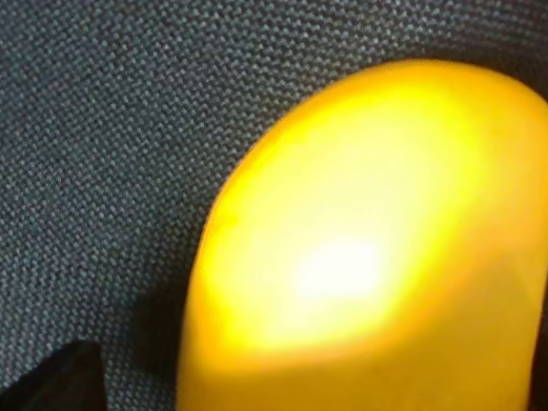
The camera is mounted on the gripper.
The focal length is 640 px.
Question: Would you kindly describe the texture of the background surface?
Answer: It has a fine, regular weave of small threads.

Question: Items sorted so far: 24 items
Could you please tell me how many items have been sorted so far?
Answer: 24 items.

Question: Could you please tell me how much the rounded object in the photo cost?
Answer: Sorry, the photo can't show that.

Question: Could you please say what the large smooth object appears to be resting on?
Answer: A dark woven fabric.

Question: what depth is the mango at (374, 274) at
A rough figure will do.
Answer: Maybe 4 in.

